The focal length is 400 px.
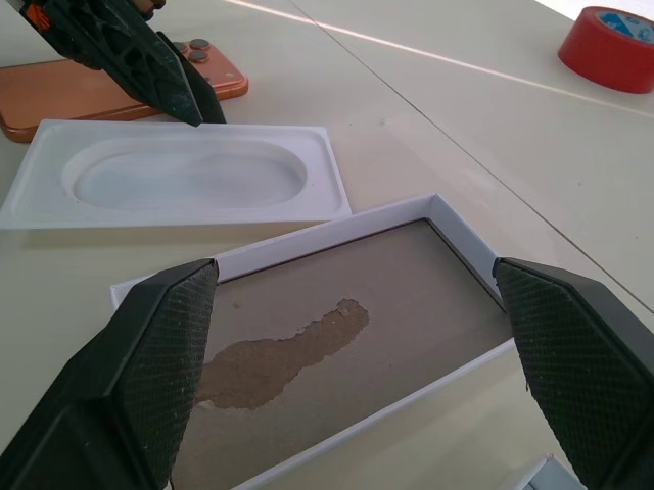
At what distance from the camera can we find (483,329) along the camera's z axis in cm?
19.7

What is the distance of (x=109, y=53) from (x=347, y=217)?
0.456 ft

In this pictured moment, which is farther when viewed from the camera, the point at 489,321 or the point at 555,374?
the point at 489,321

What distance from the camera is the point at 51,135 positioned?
0.751 ft

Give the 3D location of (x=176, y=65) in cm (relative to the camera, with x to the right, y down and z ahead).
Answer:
(-6.9, -8.5, 19.1)

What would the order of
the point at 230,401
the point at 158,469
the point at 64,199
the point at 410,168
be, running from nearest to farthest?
the point at 158,469, the point at 230,401, the point at 64,199, the point at 410,168

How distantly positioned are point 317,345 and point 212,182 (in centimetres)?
12.2

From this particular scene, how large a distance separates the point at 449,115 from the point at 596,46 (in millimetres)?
242

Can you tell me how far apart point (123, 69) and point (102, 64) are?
1.1cm

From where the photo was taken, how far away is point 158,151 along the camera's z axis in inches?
9.94

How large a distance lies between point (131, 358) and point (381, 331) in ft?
0.47

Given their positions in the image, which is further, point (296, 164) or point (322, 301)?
point (296, 164)

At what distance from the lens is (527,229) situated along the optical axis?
0.26 metres

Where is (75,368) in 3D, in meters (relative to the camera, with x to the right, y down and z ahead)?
(-0.036, 0.018, 0.058)

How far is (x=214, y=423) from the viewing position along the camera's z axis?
0.497 ft

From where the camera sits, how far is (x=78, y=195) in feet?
0.71

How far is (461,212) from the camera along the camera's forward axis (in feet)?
0.84

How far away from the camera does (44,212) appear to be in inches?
7.96

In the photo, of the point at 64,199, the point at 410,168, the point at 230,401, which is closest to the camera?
the point at 230,401

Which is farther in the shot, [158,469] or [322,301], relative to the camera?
[322,301]

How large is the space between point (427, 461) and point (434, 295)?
0.266 ft

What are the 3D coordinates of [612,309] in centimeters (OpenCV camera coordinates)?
(4.9, 1.1, 6.7)

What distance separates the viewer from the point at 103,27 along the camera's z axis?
180 mm
